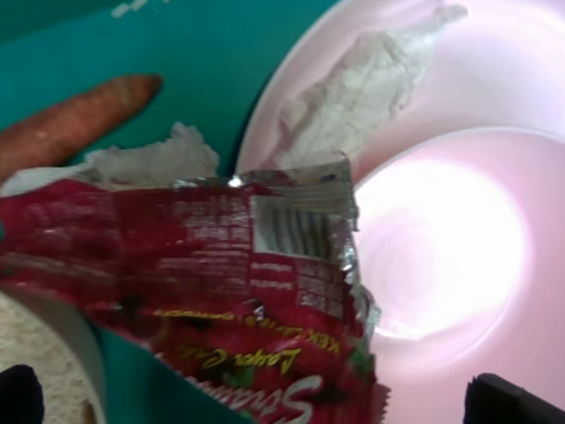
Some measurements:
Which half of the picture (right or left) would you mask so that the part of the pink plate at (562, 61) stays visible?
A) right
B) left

B)

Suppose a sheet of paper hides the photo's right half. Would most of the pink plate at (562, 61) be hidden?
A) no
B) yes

B)

